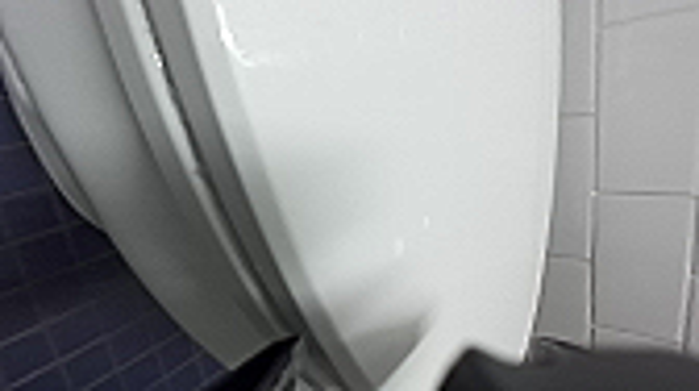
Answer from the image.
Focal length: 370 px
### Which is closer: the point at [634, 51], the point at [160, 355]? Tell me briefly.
The point at [634, 51] is nearer the lens.

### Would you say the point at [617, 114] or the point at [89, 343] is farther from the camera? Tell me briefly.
The point at [89, 343], by depth.

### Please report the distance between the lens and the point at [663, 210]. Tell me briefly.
The depth is 0.349 m.

